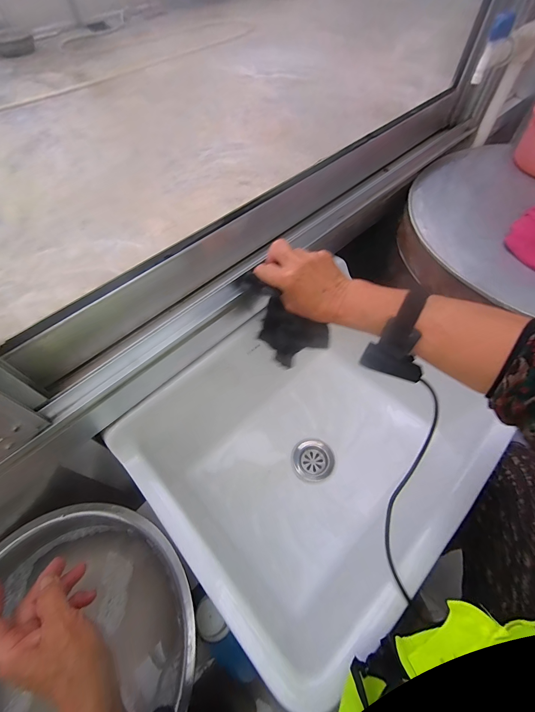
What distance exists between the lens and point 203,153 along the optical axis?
6.940 feet

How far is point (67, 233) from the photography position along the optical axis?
5.337 ft

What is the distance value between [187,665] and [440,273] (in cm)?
63.8

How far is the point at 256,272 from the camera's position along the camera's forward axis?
400 mm

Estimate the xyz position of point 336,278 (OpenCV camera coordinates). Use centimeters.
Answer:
(8.3, -9.5, 37.3)

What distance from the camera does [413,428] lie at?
0.632 m

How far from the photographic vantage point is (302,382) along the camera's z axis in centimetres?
66.0

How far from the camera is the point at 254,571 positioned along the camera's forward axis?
0.503m

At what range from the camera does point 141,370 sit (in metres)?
0.412

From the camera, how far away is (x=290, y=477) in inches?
25.26

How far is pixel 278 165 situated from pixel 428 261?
1914 millimetres

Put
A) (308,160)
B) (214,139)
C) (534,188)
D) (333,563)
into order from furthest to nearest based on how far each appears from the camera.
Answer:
(214,139) → (308,160) → (534,188) → (333,563)

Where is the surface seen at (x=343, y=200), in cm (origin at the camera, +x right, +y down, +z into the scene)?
(13.0, -27.0, 52.9)

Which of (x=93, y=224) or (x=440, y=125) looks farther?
(x=93, y=224)

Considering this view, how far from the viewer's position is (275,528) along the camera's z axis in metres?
0.579

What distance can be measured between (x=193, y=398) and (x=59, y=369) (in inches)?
9.49

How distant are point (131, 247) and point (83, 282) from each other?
29.8 cm

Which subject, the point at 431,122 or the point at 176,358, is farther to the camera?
the point at 431,122

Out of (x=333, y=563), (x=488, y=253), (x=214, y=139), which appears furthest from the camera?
(x=214, y=139)

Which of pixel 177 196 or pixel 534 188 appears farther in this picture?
pixel 177 196

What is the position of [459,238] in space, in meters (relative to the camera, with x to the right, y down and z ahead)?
(0.319, -0.196, 0.515)

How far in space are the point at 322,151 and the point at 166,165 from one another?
3.441ft

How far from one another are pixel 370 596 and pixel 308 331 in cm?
43.2
